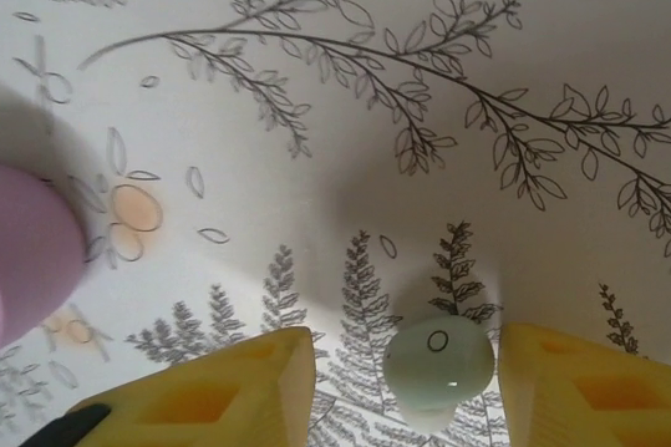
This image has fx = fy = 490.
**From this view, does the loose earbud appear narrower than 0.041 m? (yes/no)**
Yes.

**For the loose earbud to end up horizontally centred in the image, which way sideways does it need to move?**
Left.

